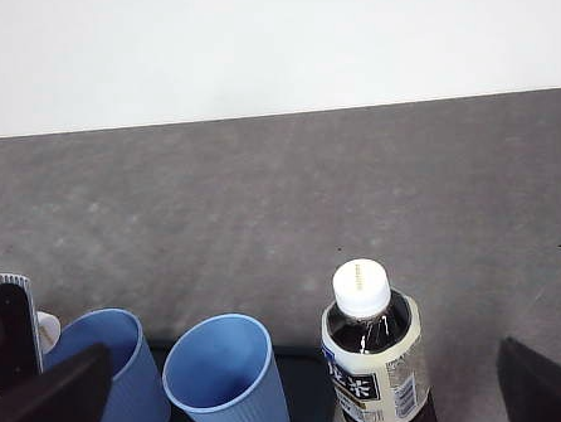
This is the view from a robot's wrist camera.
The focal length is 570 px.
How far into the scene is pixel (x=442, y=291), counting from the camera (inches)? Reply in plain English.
From where the picture was taken, pixel (x=442, y=291) is about 21.3 in away.
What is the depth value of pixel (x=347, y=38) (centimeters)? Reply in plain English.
The camera is separated from pixel (x=347, y=38) by 75.4 cm.
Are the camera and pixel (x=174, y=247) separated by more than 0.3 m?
yes
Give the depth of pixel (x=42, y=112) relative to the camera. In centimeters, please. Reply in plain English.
Pixel (x=42, y=112) lies at roughly 94.8 cm from the camera.
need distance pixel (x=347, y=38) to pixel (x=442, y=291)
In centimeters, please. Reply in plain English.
A string stretched from pixel (x=347, y=38) to pixel (x=442, y=291) would measure 37.9 cm.
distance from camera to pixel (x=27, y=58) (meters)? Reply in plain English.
In this image, the depth of pixel (x=27, y=58) is roughly 0.884 m.
